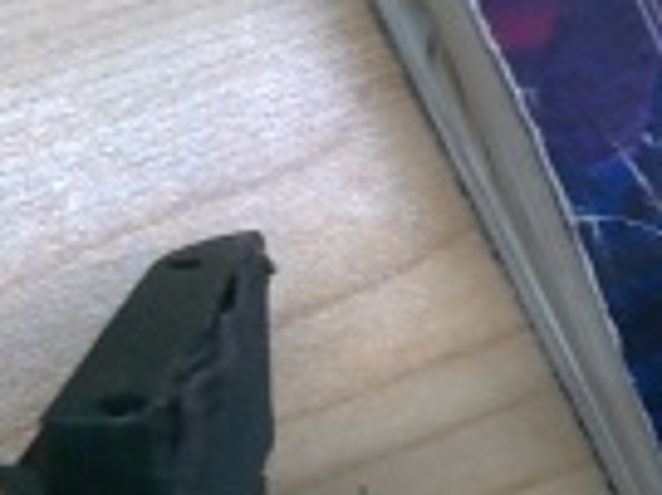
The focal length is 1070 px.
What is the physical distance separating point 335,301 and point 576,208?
27 mm

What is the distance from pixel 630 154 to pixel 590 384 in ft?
0.088

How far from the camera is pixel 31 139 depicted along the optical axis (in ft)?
0.376

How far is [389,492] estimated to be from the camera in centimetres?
11.0

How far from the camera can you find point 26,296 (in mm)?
110

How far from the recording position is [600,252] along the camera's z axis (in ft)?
0.349

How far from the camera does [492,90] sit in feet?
0.359

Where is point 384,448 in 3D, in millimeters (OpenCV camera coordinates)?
(6, 21, 111)

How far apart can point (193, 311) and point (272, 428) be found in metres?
0.033

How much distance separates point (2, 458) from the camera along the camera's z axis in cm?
10.5

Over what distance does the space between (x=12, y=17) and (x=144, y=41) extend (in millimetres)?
14

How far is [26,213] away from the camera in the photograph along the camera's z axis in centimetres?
11.2

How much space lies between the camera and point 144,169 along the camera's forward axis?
0.380ft

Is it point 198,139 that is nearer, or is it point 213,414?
point 213,414

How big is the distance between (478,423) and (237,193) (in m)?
0.036

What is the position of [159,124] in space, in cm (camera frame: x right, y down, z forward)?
(-1.8, -1.3, 11.7)

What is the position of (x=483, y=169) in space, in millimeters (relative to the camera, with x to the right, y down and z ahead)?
(17, -9, 119)

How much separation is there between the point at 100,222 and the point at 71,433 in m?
0.048

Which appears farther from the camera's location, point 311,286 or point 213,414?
point 311,286

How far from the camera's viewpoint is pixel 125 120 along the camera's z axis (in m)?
0.117
